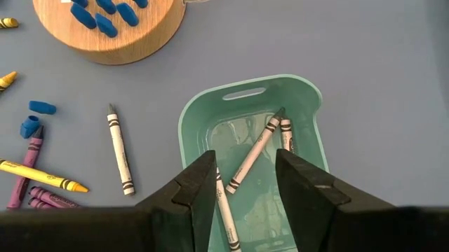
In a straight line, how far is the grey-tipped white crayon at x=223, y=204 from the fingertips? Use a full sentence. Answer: The grey-tipped white crayon at x=223, y=204 sits 10.5 centimetres from the gripper's fingertips.
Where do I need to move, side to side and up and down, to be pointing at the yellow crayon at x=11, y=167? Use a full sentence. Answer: For the TCP to aim directly at the yellow crayon at x=11, y=167, the required in-plane correction is 20.5 centimetres left and 5.4 centimetres down.
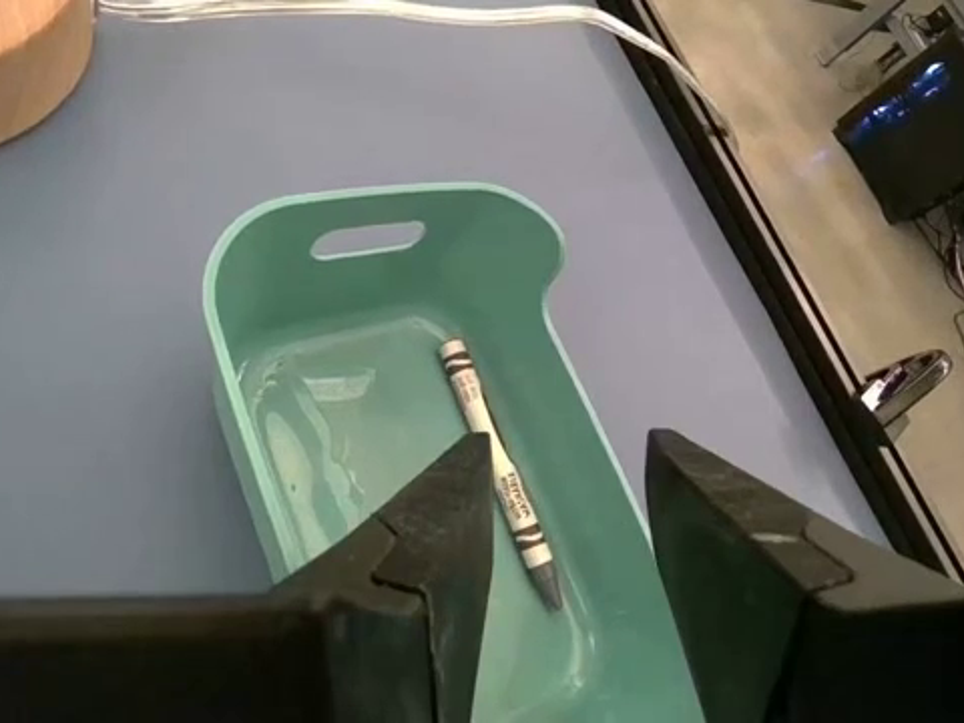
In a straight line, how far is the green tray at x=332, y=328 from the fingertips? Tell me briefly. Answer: The green tray sits 12.1 centimetres from the gripper's fingertips.
